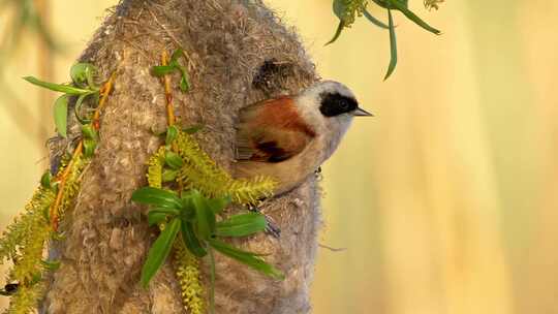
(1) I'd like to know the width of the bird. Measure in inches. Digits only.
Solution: 1.4
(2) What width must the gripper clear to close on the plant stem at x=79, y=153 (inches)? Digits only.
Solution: 0.1
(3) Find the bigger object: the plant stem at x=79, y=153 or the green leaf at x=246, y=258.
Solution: plant stem
